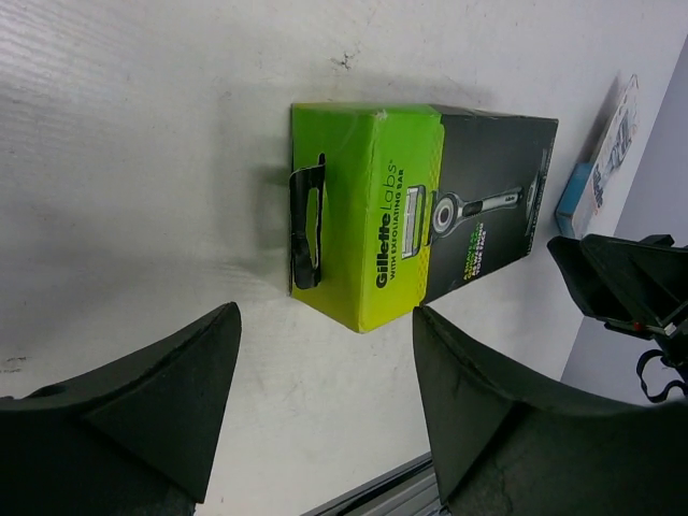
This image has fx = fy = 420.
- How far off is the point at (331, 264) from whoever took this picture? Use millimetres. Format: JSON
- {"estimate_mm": 192}
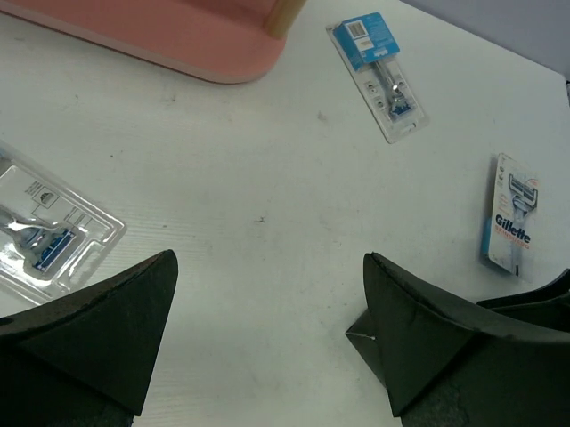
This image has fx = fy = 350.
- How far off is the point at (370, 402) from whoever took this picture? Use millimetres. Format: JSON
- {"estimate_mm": 419}
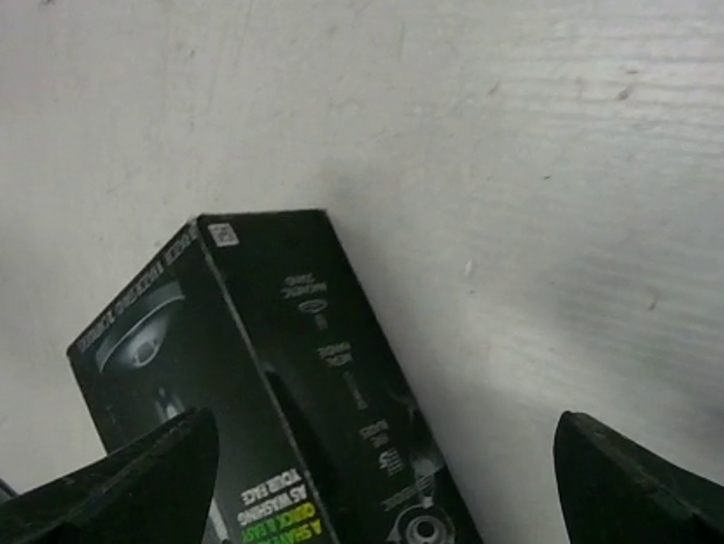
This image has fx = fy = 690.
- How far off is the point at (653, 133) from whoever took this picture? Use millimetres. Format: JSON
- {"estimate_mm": 165}
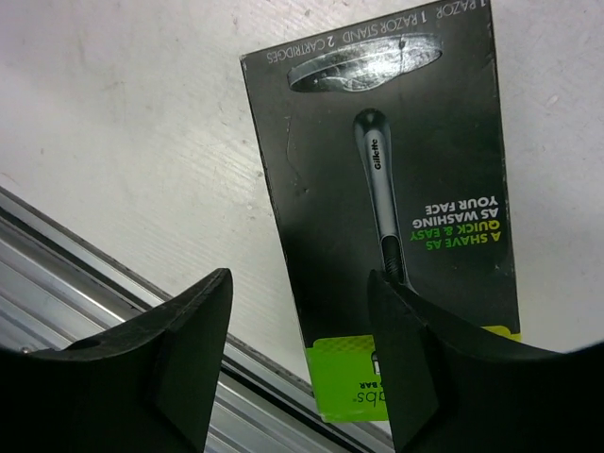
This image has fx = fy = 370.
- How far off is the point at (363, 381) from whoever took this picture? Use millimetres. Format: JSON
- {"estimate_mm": 178}
